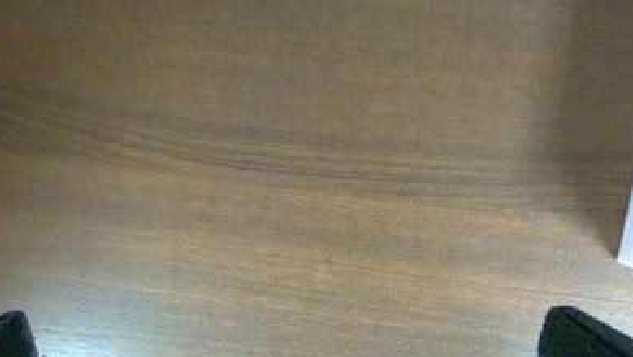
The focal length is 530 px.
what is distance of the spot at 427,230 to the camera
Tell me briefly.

The estimated depth of the spot at 427,230 from the camera is 16.5 inches.

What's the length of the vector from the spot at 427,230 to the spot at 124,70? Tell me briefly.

The straight-line distance between the spot at 427,230 and the spot at 124,70 is 11.0 inches.

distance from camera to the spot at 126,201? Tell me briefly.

The spot at 126,201 appears at a camera distance of 17.1 inches.

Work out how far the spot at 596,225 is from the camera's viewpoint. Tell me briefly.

The spot at 596,225 appears at a camera distance of 16.2 inches.

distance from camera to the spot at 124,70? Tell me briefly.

The z-distance from the camera to the spot at 124,70 is 17.0 inches.

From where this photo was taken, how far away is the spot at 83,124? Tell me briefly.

In camera coordinates, the spot at 83,124 has a depth of 17.1 inches.

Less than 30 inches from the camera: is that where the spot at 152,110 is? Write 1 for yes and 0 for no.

1

